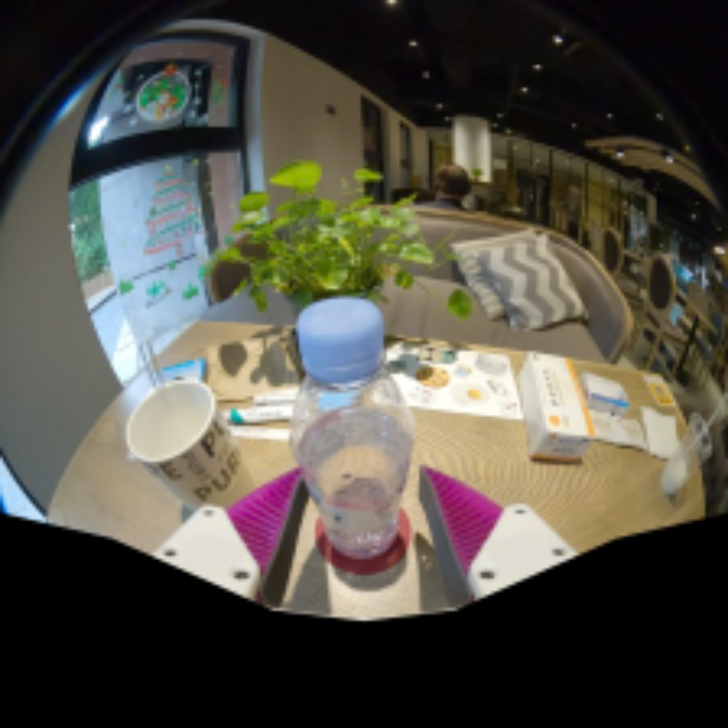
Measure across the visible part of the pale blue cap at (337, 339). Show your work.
Real span ~ 2.7 cm
Edges: (300, 339), (381, 339)
Span in pixels = 381 - 300 = 81 px
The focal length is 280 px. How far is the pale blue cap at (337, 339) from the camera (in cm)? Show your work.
Distance from the camera = focal length * real span / span in pixels = 280 * 2.7 / 81 = 9.3 cm
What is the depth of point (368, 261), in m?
0.371
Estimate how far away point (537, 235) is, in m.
1.061
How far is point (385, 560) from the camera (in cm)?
20.6
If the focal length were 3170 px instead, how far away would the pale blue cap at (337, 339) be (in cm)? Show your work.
Distance from the camera = focal length * real span / span in pixels = 3170 * 2.7 / 81 = 105.7 cm
